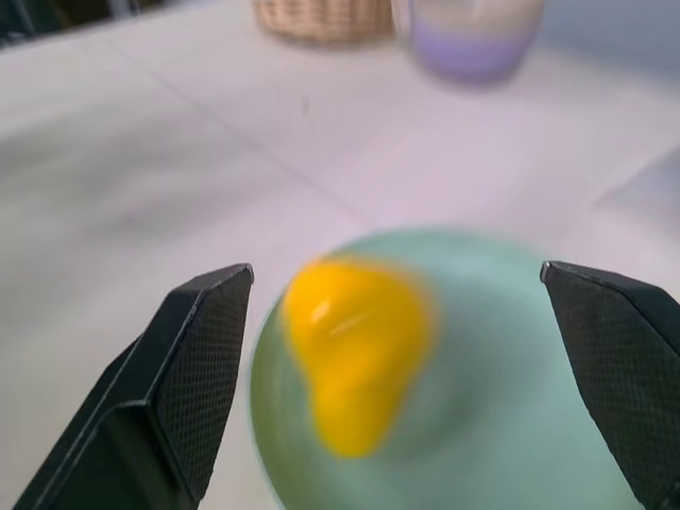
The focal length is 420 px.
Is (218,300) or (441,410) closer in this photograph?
(218,300)

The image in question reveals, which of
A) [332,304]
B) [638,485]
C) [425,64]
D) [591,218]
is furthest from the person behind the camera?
[425,64]

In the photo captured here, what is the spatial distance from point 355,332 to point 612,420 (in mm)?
111

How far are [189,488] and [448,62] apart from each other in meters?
0.455

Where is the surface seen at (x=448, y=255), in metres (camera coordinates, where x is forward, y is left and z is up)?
(0.257, -0.070, -0.001)

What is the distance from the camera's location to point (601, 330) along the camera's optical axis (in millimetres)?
80

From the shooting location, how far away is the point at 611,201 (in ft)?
1.048

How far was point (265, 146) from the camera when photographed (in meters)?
0.377

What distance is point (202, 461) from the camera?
0.070 meters

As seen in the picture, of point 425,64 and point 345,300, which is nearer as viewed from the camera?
point 345,300

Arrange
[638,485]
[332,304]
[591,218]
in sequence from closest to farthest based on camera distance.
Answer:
[638,485], [332,304], [591,218]

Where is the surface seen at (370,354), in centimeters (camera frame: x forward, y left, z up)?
(17.6, -1.5, -4.2)

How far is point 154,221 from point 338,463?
0.706 ft

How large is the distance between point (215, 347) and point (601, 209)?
33.0cm

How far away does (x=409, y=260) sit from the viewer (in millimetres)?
259

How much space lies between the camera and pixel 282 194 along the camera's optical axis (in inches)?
12.96

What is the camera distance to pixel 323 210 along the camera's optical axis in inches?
12.44

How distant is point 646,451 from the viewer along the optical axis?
69mm

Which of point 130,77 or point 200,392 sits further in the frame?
point 130,77

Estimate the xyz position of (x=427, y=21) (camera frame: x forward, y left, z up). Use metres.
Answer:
(0.401, -0.090, 0.225)

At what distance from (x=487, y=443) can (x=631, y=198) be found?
242 millimetres

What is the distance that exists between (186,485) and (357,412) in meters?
0.113

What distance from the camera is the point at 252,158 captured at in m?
0.363
